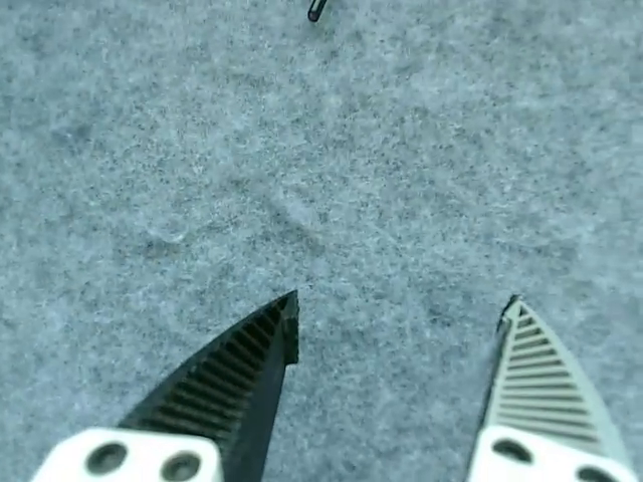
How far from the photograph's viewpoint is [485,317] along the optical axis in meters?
0.126

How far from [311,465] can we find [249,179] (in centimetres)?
8.4

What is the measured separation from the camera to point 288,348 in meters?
0.120

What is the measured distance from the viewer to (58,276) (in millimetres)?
139

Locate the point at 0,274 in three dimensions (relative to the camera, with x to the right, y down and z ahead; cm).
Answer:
(-10.0, 1.0, 14.1)

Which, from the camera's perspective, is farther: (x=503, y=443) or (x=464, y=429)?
(x=464, y=429)

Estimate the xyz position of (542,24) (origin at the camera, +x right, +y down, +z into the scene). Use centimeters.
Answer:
(6.2, -6.1, 12.7)

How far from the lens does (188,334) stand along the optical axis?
0.134 meters

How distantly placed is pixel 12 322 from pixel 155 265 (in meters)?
0.049

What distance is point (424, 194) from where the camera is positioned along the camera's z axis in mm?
129

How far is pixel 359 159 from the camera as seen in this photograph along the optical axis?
5.16 inches

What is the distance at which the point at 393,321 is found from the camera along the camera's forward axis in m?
0.128

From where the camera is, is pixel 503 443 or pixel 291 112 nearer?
pixel 503 443

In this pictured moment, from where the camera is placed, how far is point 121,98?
5.48 inches

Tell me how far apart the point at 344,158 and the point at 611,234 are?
0.248 ft

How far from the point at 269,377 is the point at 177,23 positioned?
108 mm

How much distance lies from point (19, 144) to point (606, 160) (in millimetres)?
173

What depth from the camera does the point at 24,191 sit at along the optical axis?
14.1 cm

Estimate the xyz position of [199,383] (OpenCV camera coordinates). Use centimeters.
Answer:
(-2.5, 2.9, 9.3)

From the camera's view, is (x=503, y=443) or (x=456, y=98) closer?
(x=503, y=443)
